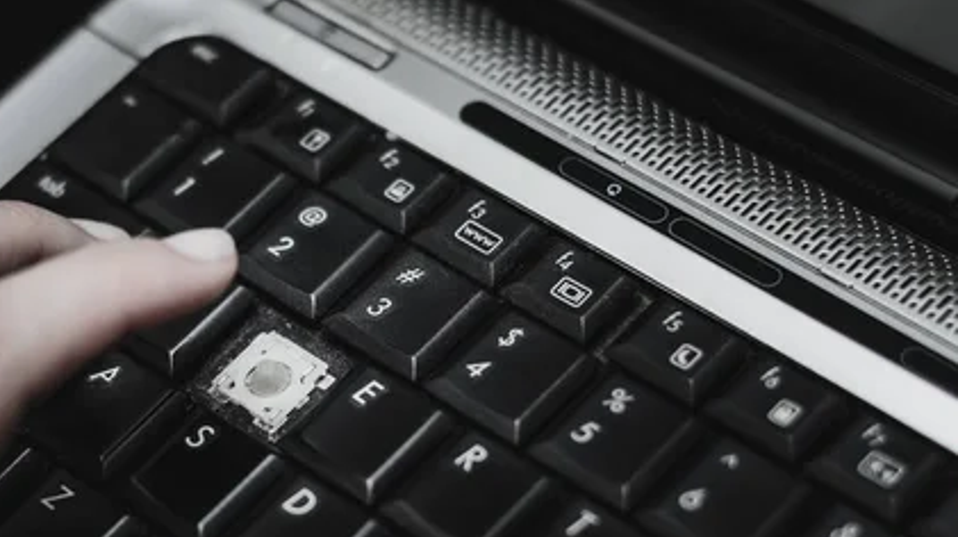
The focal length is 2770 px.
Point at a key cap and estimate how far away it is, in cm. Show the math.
Location: (617, 442)
Endpoints: (547, 465), (686, 415)
Apparent span = √((686 - 547)² + (465 - 415)²) = 148 px
Physical span ≈ 2.2 cm
Distance = focal length · physical span / apparent span = 2770 · 2.2 / 148 = 41.2 cm
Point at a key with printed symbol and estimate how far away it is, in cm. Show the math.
Location: (513, 376)
Endpoints: (438, 397), (590, 358)
Apparent span = √((590 - 438)² + (397 - 358)²) = 157 px
Physical span ≈ 2.4 cm
Distance = focal length · physical span / apparent span = 2770 · 2.4 / 157 = 42.3 cm
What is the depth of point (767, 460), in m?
0.409
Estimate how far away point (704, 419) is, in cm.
41.5
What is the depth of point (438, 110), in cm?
44.9
